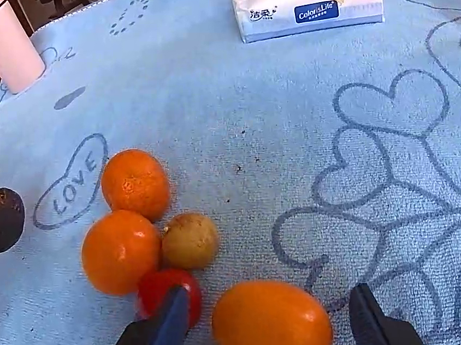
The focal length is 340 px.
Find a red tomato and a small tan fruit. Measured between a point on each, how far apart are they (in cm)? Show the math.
Red tomato: at (167, 294), depth ≈ 10.4 cm
Small tan fruit: at (190, 241), depth ≈ 13.7 cm
Gap in the image plane ≈ 1.4 cm
Depth gap = 13.7 − 10.4 = 3.3 cm
Total distance = √(gap in the image plane² + depth gap²) = √(1.4² + 3.3²) = 3.6 cm
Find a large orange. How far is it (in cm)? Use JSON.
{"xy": [272, 331], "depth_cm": 10.0}
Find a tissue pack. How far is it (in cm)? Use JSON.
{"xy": [306, 2], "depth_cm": 23.1}
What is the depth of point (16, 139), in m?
0.255
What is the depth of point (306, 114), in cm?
19.3
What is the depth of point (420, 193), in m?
0.148
